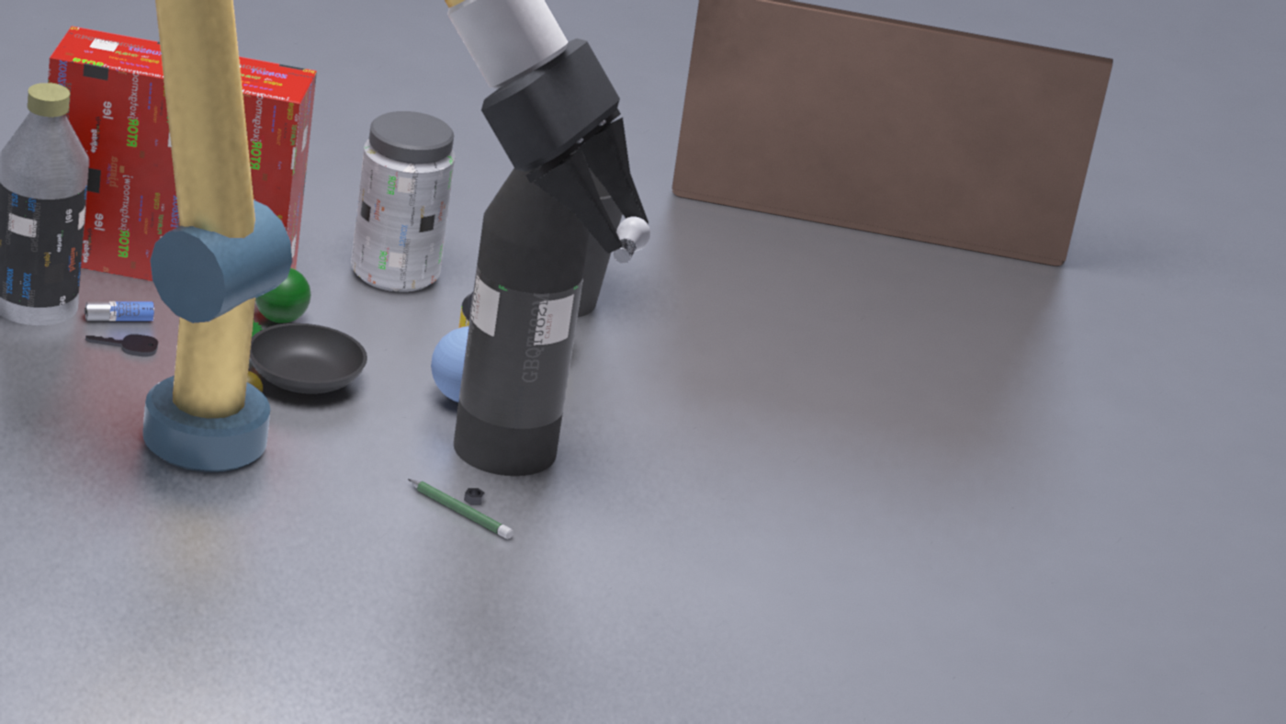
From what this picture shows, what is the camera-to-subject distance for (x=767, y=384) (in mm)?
2801

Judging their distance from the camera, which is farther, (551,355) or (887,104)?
(887,104)

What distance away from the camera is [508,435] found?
2612 mm

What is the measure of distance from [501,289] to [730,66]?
1.567 ft

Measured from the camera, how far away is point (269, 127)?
2.733 metres

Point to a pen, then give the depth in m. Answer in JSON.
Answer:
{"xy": [462, 508], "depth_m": 2.569}

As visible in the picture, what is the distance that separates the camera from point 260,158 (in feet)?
9.009

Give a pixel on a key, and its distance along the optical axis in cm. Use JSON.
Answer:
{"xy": [129, 344], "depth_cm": 271.1}

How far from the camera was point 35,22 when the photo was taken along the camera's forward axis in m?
3.187

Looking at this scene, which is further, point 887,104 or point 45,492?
point 887,104

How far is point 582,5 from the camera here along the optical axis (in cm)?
338.4

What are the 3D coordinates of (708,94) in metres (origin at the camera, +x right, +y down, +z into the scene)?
(0.054, -0.219, 2.987)

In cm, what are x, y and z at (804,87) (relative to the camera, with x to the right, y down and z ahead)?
(13.1, -22.3, 296.8)

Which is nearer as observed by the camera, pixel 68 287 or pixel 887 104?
pixel 68 287

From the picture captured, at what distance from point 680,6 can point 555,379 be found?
0.886m

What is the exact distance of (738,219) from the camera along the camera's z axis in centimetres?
304.3

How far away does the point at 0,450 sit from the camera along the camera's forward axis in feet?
8.408

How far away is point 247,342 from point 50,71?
1.033 feet

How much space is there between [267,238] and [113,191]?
0.285m
